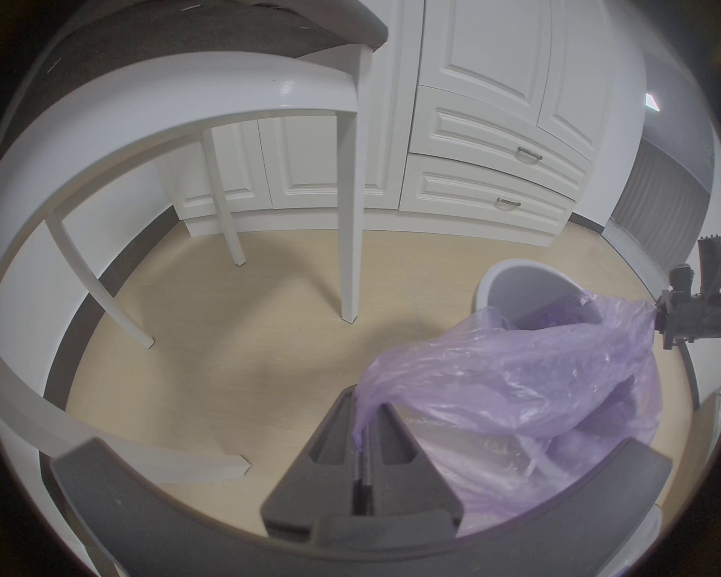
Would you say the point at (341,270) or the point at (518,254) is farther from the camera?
the point at (518,254)
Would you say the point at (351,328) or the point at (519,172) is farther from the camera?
the point at (519,172)
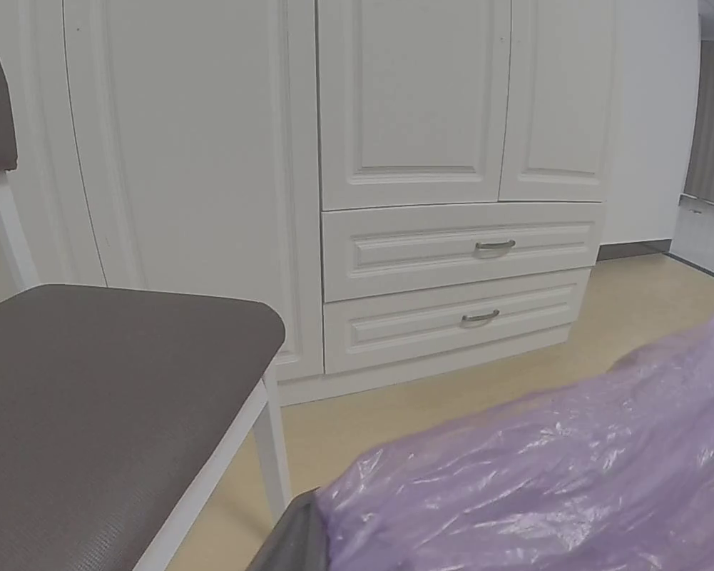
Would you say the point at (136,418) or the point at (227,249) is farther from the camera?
the point at (227,249)
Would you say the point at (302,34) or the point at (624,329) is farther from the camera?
the point at (624,329)
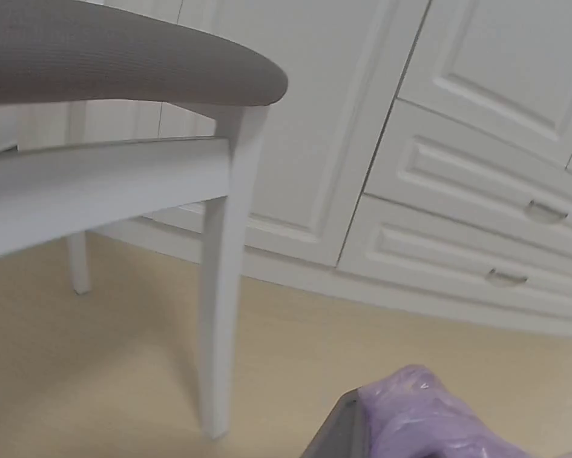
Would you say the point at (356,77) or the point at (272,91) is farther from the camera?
the point at (356,77)
